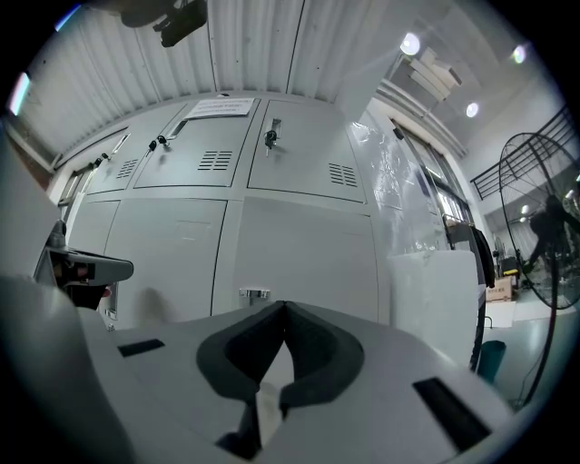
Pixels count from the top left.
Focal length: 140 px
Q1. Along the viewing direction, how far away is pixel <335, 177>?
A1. approx. 29.2 centimetres

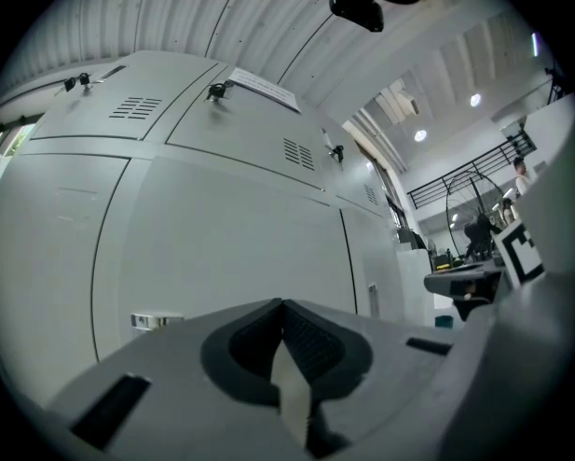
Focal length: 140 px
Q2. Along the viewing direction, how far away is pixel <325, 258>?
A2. approx. 19.5 centimetres

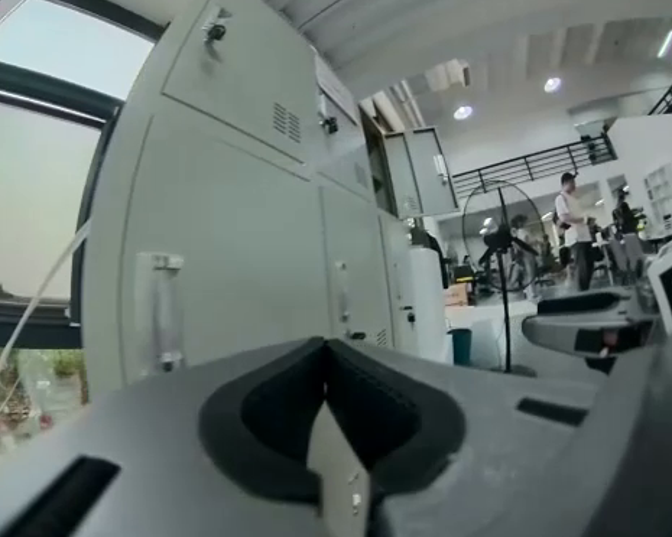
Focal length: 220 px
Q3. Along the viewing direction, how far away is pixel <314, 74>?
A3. approx. 42.0 centimetres

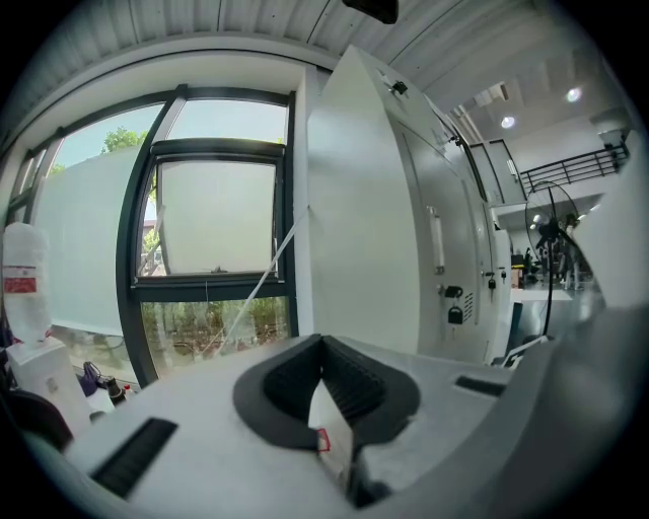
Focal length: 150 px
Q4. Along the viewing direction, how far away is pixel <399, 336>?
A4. approx. 20.6 centimetres

